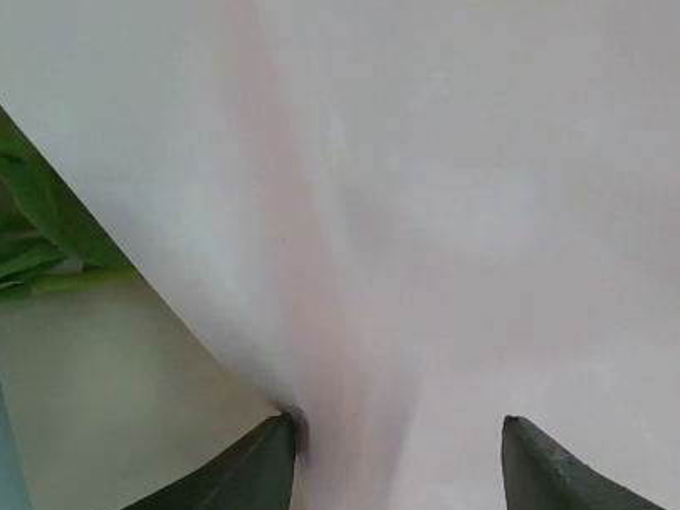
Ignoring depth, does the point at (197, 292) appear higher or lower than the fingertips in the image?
higher
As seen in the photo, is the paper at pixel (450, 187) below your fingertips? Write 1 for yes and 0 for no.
0
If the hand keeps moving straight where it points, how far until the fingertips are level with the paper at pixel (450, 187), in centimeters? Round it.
7 centimeters
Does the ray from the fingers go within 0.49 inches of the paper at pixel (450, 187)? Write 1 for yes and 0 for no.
0
